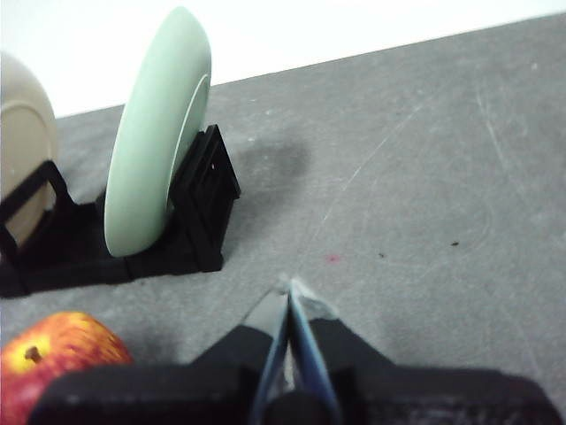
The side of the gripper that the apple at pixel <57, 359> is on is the left.
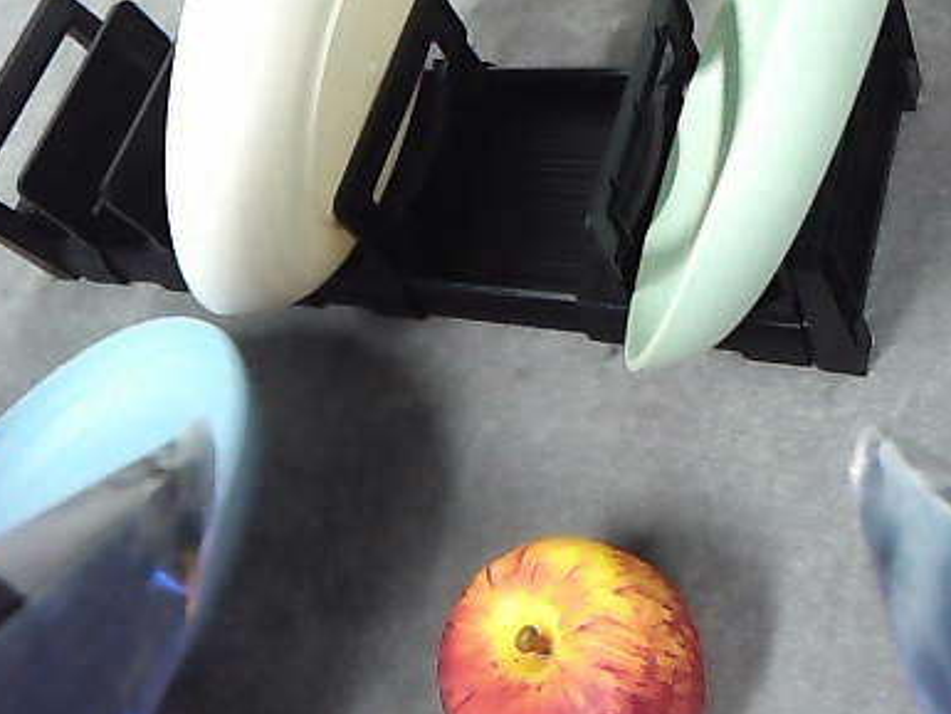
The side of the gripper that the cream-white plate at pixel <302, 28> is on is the left.
